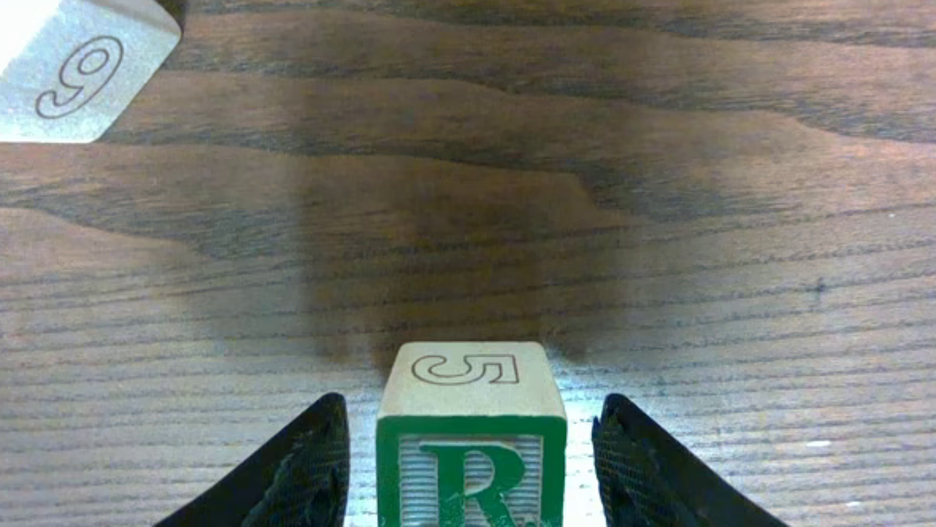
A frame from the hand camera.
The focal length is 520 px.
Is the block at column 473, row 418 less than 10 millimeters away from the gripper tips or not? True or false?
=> false
